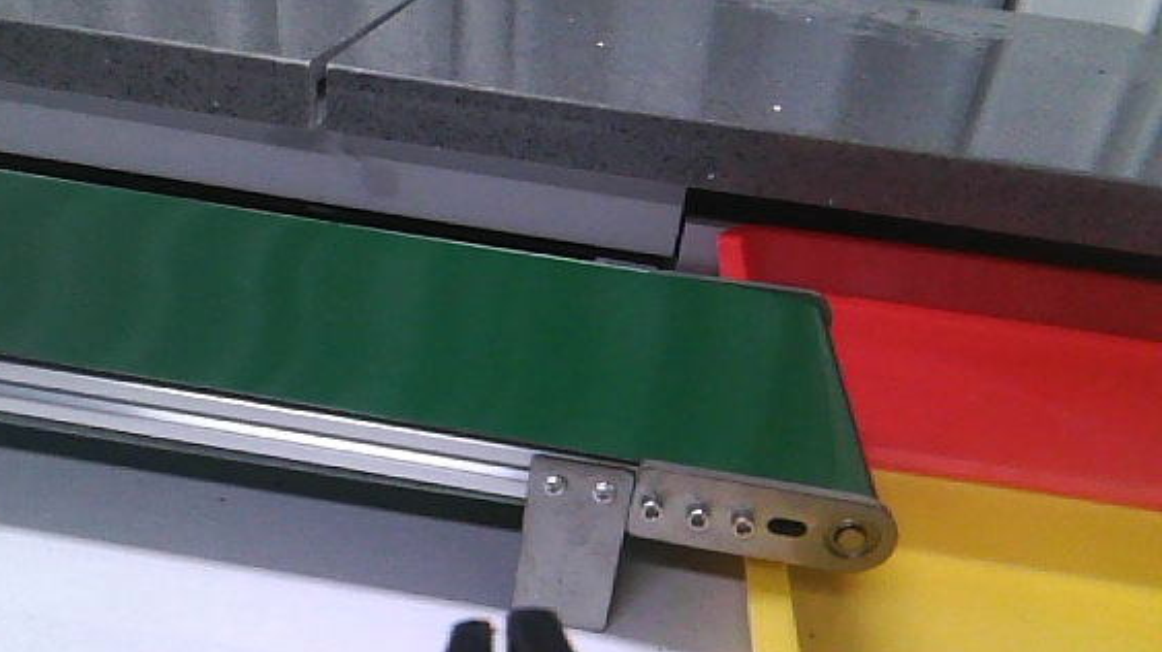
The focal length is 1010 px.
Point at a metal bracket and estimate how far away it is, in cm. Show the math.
Location: (576, 504)
Endpoints: (523, 532), (621, 551)
Span in the image = √((621 − 523)² + (551 − 532)²) = 100 px
Real span ≈ 3.2 cm
Distance = focal length × real span / span in the image = 1010 × 3.2 / 100 = 32.3 cm
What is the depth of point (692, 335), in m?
0.397
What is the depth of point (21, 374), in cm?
33.4
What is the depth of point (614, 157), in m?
0.585
